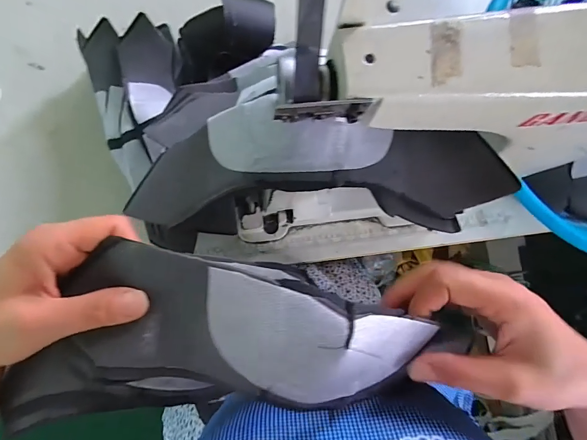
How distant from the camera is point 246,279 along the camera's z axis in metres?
0.196

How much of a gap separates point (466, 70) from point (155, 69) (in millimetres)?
426

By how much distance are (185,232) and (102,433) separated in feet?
5.282

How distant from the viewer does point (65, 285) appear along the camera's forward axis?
0.216 meters

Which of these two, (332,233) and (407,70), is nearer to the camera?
(407,70)

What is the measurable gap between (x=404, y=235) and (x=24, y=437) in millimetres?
1649

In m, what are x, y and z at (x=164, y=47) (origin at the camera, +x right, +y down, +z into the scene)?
(-0.184, -0.245, 0.506)

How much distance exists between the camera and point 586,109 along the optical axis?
0.254 m

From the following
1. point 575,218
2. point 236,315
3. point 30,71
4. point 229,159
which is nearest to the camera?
point 236,315

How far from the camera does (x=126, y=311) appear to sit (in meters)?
0.202

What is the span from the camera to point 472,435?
0.259 meters

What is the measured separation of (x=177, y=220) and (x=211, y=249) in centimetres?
29.9

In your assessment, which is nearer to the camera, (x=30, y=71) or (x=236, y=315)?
(x=236, y=315)

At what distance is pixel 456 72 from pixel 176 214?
0.229 metres

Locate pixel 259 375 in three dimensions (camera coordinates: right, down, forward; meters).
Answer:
(-0.019, 0.087, 0.200)

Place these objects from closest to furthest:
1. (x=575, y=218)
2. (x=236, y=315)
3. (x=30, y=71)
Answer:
1. (x=236, y=315)
2. (x=30, y=71)
3. (x=575, y=218)

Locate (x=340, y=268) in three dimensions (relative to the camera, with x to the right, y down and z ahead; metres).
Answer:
(0.085, 0.088, 0.642)

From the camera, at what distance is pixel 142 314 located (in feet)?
0.675

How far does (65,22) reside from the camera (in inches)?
23.12

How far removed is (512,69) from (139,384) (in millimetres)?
302

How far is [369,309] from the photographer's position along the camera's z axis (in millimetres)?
204

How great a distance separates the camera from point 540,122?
262 millimetres

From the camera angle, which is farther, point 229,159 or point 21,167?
point 21,167
